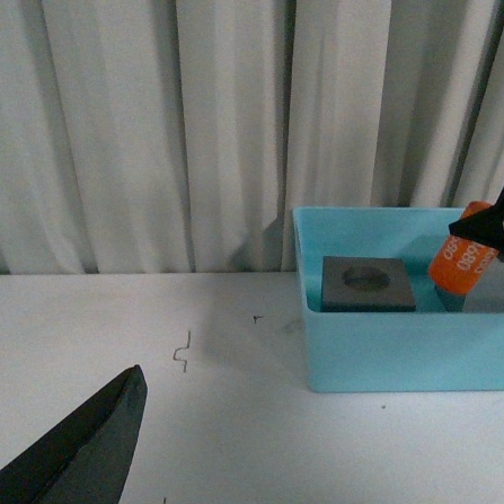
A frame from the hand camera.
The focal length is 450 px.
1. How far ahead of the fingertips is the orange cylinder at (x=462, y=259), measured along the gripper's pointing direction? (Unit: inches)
~11.4 inches
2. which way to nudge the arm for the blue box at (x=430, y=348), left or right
Right
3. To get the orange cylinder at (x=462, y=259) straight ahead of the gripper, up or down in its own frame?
Down
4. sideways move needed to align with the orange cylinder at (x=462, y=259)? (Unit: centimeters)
16.2 centimeters right
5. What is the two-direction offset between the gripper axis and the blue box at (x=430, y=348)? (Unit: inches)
5.1 inches right; 7.5 inches down
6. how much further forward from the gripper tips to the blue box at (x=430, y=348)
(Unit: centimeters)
~24.2 centimeters
